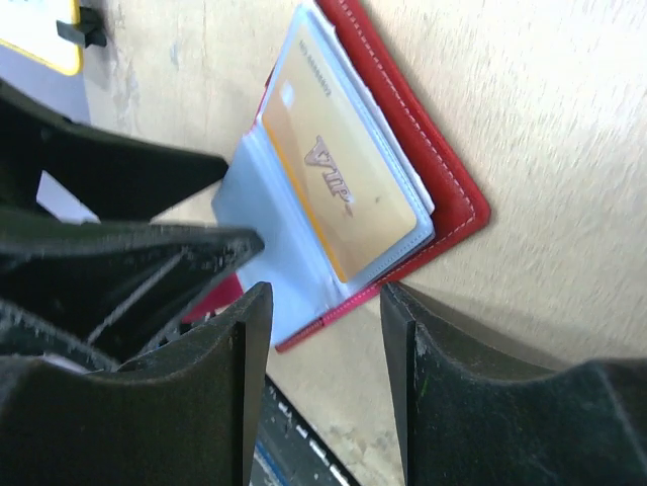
Relative to the camera, the point at column 504, row 294 sits at a depth of 11.5 cm.
The point at column 22, row 204 sits 16.9 cm from the camera.
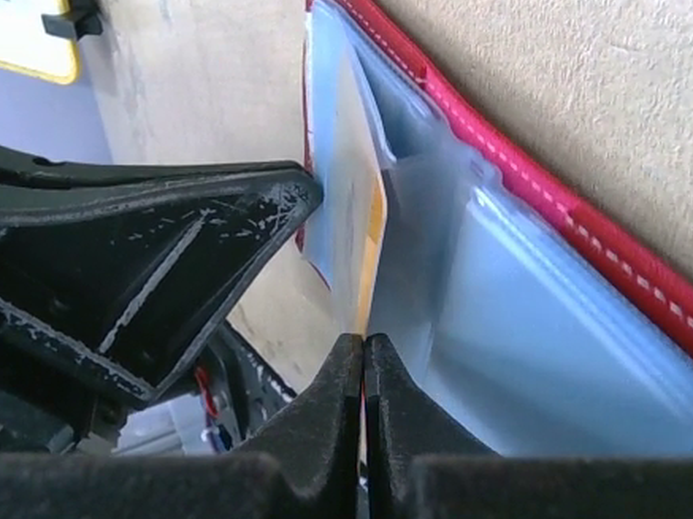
Relative to the camera, the point at column 584, row 369 sits at a depth of 10.7 cm.
The point at column 271, row 149 sits 23.8 cm from the camera.
